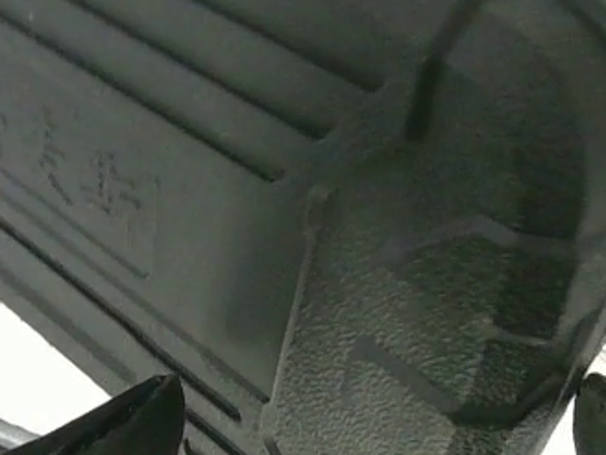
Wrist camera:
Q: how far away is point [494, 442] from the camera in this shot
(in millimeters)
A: Maybe 119 mm.
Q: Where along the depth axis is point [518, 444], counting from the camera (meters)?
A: About 0.120 m.
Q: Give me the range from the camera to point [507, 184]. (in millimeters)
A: Around 100 mm.
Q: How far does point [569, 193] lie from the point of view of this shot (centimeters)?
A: 9.8 cm or so.
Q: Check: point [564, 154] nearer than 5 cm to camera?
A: No.
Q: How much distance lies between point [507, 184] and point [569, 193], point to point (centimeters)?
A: 0.9 cm or so.
